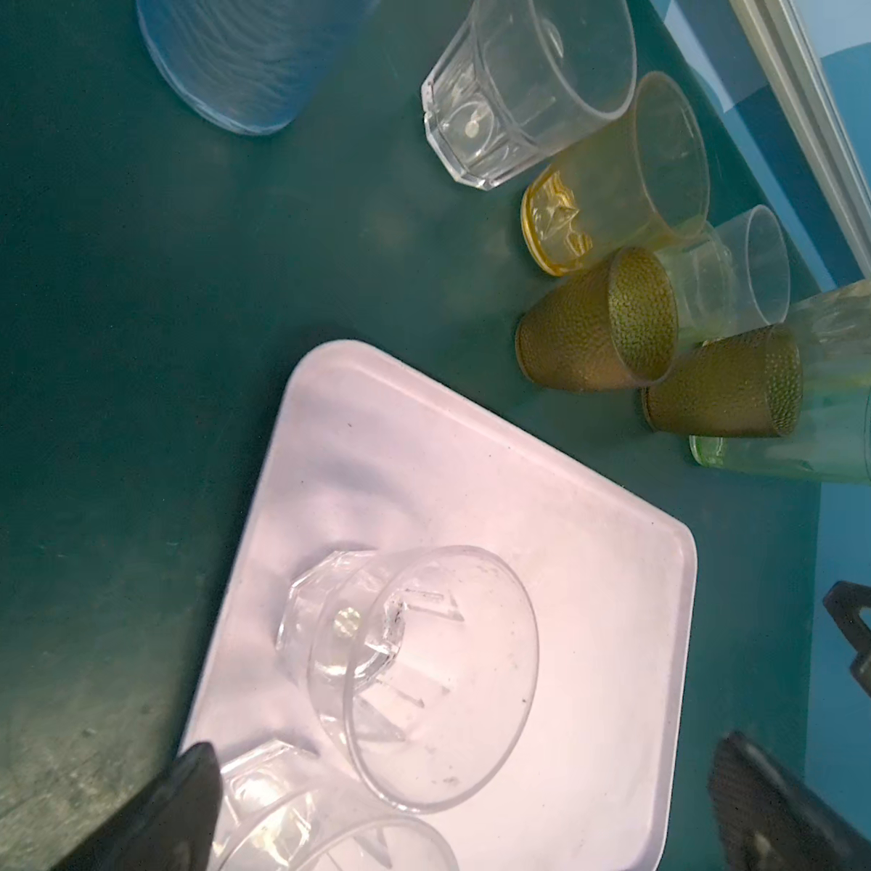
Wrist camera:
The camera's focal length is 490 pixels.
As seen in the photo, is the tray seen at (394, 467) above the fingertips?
yes
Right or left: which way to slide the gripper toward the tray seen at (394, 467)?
left
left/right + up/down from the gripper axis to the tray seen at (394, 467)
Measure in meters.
left 0.034 meters, then down 0.022 meters
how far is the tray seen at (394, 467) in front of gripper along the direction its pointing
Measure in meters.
0.168 meters
